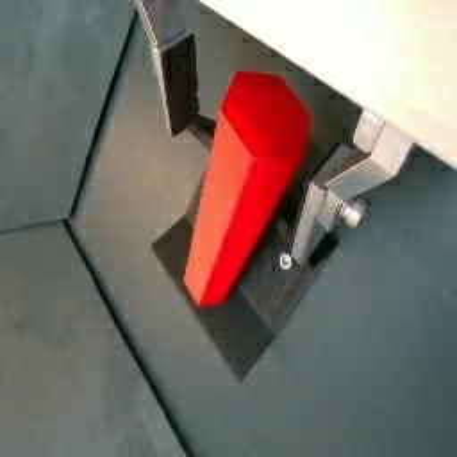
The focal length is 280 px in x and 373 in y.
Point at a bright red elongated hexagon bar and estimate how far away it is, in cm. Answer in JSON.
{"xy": [261, 136], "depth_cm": 10.8}
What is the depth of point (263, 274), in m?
0.23
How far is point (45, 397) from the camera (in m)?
0.31
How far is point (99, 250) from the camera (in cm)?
36.1
